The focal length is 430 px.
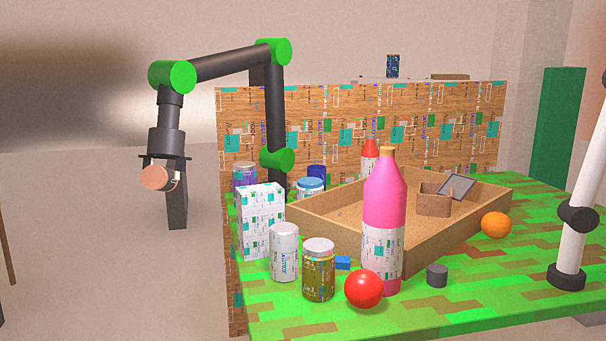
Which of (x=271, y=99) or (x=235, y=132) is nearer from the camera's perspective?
(x=271, y=99)

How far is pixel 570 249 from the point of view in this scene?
898mm

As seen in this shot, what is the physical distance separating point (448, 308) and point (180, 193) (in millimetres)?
2291

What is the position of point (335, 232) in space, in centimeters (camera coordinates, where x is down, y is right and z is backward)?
(15.7, 8.3, -108.0)

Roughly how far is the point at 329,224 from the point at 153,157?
458mm

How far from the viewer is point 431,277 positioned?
3.026ft

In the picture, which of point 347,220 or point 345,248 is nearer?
point 345,248

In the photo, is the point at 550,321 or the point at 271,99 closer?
the point at 271,99

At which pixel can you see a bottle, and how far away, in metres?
(368, 156), 1.543 metres

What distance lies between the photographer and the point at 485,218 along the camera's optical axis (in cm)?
114.8

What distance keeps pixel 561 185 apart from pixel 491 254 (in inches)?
67.76

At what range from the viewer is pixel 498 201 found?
126.5 centimetres

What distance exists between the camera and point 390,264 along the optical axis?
0.870m

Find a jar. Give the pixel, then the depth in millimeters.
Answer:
(318, 269), 845 millimeters

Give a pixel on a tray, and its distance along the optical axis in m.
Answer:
(457, 185), 1.354 m

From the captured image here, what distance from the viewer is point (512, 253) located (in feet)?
3.535

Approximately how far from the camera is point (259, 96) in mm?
1580

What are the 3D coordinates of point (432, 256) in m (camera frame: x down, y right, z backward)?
(0.206, 0.312, -1.023)

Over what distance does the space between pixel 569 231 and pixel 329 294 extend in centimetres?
52.2

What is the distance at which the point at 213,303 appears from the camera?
6.817 feet
